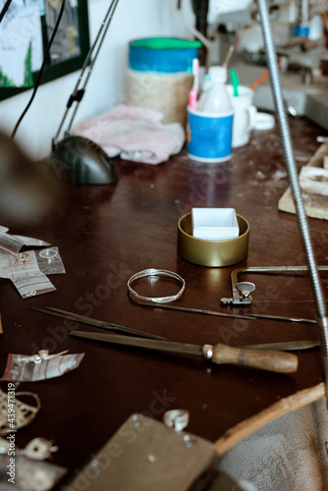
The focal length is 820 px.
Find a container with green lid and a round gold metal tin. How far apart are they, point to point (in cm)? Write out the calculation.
Container with green lid: pixel (161, 76), depth ≈ 140.2 cm
Round gold metal tin: pixel (212, 246), depth ≈ 100.4 cm
Offset in the image plane ≈ 29.8 cm
Depth offset = 140.2 - 100.4 = 39.8 cm
Distance = sqrt(offset in the image plane^2 + depth offset^2) = sqrt(29.8^2 + 39.8^2) = 49.7 cm
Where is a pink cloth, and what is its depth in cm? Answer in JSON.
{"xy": [134, 134], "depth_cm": 135.5}
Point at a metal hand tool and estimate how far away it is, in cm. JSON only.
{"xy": [205, 351], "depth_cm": 85.9}
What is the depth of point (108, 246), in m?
1.071
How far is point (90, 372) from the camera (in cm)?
85.8
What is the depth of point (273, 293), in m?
0.976
